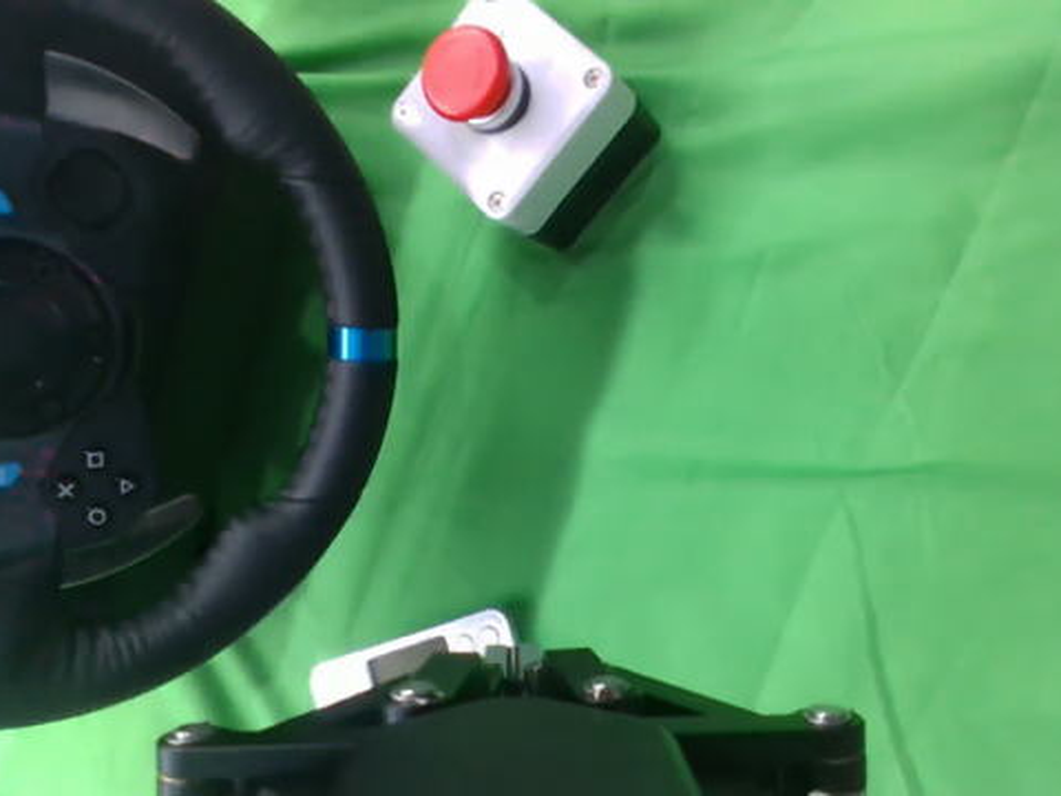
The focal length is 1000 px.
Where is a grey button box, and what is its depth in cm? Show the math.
Position in the image: (527, 116)
Endpoints: (467, 195), (589, 48)
Apparent size = √((589 - 467)² + (195 - 48)²) = 191 px
True size ≈ 7.1 cm
Depth = focal length × true size / apparent size = 1000 × 7.1 / 191 = 37.2 cm
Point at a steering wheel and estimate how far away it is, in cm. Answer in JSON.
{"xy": [14, 332], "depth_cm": 34.8}
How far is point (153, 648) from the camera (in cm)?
37.3
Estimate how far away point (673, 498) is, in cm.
41.7
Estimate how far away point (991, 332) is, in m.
0.375
